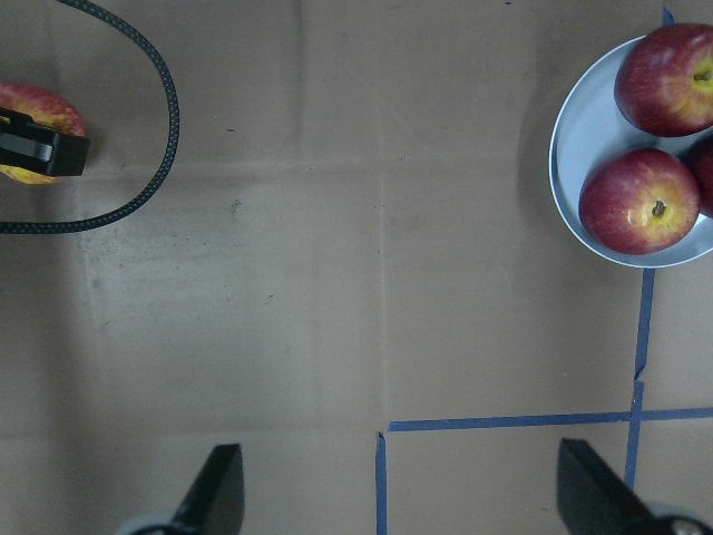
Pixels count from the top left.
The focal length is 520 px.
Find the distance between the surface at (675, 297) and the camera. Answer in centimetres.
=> 45.4 cm.
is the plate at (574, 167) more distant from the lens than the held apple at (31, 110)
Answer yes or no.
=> Yes.
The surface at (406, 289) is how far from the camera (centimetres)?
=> 44.8 cm.
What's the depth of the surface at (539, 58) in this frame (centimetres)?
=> 41.0 cm.
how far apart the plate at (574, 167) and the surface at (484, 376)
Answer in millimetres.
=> 195 mm.
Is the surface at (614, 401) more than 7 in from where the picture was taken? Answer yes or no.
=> Yes.
